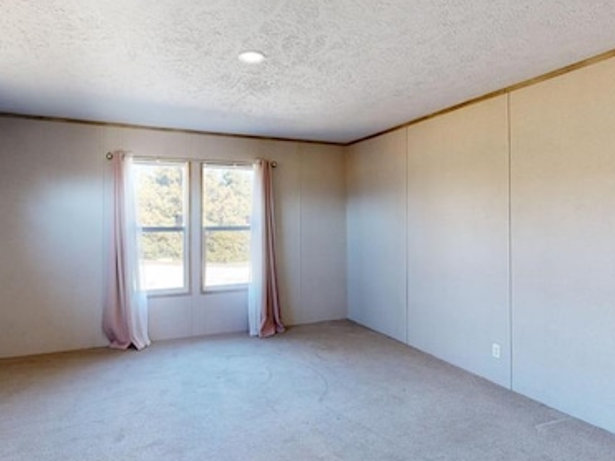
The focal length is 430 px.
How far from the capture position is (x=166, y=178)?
16.2 feet

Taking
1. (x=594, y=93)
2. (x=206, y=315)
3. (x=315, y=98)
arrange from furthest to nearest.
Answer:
1. (x=206, y=315)
2. (x=315, y=98)
3. (x=594, y=93)

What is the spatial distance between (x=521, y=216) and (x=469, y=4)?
182cm

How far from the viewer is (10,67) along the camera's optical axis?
296 cm

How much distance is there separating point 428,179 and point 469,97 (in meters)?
0.91

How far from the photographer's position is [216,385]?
3502 mm

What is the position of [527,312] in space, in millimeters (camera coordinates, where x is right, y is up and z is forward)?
(1717, -654, 3455)

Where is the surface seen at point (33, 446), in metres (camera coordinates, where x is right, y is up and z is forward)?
(-1.68, -1.33, 2.44)

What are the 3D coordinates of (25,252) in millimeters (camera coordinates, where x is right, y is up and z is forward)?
(-2925, -234, 4204)

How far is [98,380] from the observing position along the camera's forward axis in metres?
3.53

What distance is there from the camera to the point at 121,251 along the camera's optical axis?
176 inches

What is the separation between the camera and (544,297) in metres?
3.33

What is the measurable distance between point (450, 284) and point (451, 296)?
0.11 meters

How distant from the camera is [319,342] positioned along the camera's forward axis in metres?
4.84

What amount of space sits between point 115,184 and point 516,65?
152 inches

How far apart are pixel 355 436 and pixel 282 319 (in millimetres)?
2927

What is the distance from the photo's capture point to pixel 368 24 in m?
2.49

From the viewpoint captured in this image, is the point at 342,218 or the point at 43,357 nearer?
the point at 43,357

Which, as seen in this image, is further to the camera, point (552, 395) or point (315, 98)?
point (315, 98)

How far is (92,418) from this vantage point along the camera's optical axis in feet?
9.29

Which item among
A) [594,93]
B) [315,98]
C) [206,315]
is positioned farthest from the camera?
[206,315]

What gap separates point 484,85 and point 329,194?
2.65m
